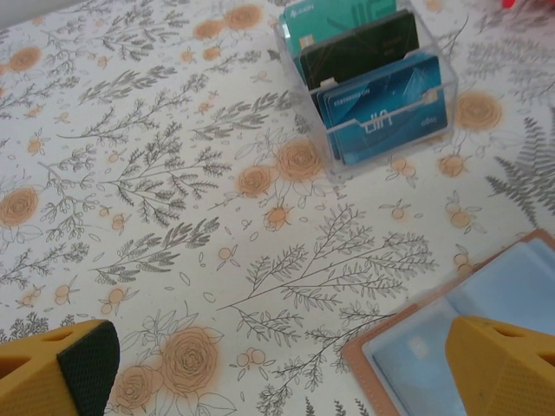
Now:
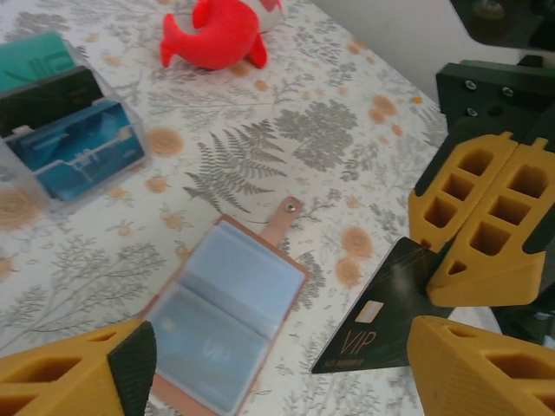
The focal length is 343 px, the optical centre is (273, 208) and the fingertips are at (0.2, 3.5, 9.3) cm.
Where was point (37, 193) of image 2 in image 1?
[324, 151]
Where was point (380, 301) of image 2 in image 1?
out of view
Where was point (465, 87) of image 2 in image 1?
out of view
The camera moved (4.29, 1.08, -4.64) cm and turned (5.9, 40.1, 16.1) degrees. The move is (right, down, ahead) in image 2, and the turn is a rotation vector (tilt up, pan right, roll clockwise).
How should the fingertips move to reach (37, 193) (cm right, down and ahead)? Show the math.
In image 1: (324, 151)
Lens distortion: small
Without the rotation = (324, 151) rotated by (-5.9, -40.1, -16.1) degrees = (49, 206)
Disparity in y = 206 - 193 = 13 px
Pixels from centre = 206 - 208 = -2 px
Depth = (focal length * move down - pixels from centre * move ahead) / disparity = (343 * 1.08 - (-2) * (-4.64)) / 13 = (370.44 - 9.28) / 13 = 361.16 / 13 = 27.8 cm
Right of the camera: about -19.4 cm
Down from the camera: about -1.2 cm
From the fingertips = (right, down, depth) - fingertips = (-19.4, -1.2, 27.8) - (0.2, 3.5, 9.3) = (-19.6, -4.7, 18.5) cm
Between the fingers? no
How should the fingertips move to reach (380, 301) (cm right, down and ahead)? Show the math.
In image 1: out of view, so can't triangulate
Depth by eye: about 11.3 cm
Right of the camera = (x - centre x) * depth / focal length = (380 - 273) * 11.3 / 343 = 3.5 cm
Down from the camera = (y - centre y) * depth / focal length = (301 - 208) * 11.3 / 343 = 3.1 cm
From the fingertips = (right, down, depth) - fingertips = (3.5, 3.1, 11.3) - (0.2, 3.5, 9.3) = (3.3, -0.4, 2.0) cm
Between the fingers? no
